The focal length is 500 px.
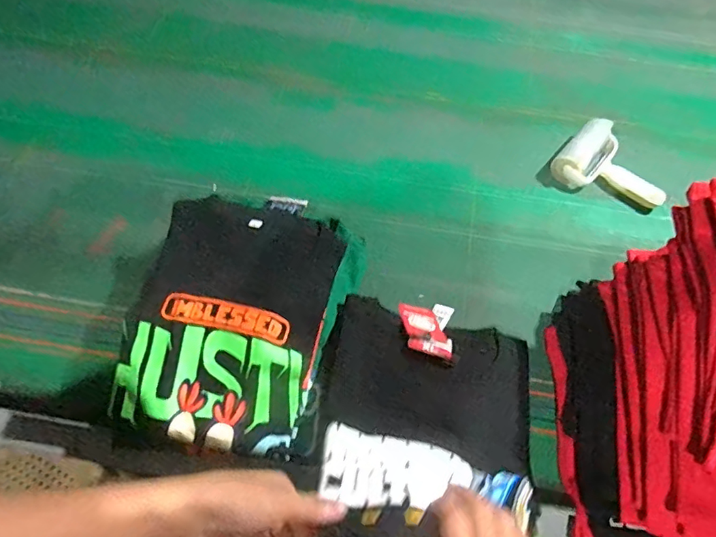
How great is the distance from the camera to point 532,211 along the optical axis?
0.771 metres

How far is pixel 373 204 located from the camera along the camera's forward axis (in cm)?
76.1

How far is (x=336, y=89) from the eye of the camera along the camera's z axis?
0.873 m

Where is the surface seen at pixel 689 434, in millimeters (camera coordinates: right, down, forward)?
(298, 149, 447)

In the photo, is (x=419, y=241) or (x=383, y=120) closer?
(x=419, y=241)

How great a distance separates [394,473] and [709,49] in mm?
1053

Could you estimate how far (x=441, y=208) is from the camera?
76.5cm

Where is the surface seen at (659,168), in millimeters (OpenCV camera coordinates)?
(492, -163, 812)

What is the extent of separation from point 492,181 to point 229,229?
0.430m

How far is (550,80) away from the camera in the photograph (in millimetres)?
930

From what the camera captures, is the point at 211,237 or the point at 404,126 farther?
the point at 404,126

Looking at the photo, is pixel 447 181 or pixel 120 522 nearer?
pixel 120 522

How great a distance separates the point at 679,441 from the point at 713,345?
9.5 centimetres

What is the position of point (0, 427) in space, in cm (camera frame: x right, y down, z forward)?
(-42.5, 18.9, 59.2)

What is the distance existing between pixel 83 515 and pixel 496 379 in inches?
16.42

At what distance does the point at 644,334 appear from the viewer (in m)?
0.523

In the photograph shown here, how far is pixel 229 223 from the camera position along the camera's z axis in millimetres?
592

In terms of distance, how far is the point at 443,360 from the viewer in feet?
1.838

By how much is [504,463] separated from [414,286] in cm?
26.3

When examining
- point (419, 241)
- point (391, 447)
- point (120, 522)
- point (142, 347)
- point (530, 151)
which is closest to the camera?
point (120, 522)

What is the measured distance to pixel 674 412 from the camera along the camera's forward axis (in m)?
0.467

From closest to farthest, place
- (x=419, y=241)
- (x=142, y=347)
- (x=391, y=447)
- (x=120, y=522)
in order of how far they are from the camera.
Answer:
1. (x=120, y=522)
2. (x=391, y=447)
3. (x=142, y=347)
4. (x=419, y=241)

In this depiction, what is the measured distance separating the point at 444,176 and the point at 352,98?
220mm
